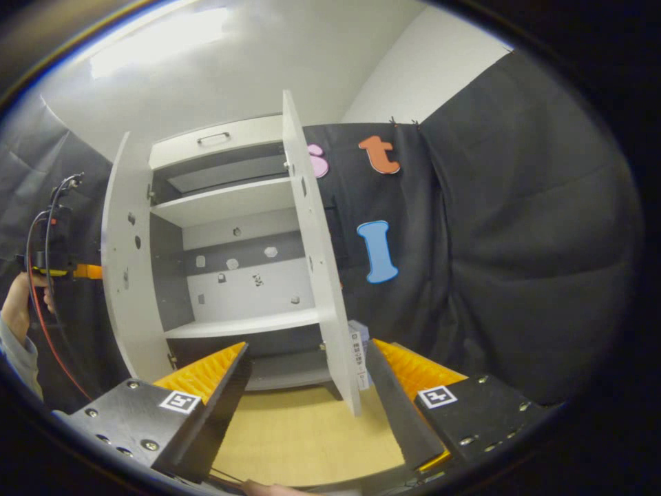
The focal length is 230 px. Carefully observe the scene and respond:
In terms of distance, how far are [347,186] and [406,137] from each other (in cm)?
54.1

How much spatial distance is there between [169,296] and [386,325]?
969mm

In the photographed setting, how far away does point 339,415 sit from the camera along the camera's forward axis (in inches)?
18.45

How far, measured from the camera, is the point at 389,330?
102.6 centimetres

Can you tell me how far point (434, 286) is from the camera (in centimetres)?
105.3

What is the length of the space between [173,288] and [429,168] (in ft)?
4.481

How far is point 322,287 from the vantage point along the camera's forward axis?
1.363ft

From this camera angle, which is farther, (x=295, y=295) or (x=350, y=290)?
(x=350, y=290)

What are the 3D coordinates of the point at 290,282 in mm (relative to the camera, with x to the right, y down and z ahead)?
(-159, 160, 874)

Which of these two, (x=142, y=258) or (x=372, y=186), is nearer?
(x=142, y=258)

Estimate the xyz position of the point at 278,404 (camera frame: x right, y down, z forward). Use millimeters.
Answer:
(-157, 603, 556)

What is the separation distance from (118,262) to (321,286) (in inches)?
19.28

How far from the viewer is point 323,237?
345 millimetres

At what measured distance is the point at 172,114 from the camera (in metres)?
1.434

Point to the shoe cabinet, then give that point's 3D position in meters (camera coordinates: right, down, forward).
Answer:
[228, 207], at (-0.354, -0.167, 0.708)

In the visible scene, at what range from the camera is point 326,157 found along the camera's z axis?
3.508 ft

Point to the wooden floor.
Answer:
[304, 441]

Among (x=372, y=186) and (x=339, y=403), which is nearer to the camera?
(x=339, y=403)

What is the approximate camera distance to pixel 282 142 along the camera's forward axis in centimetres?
65.0
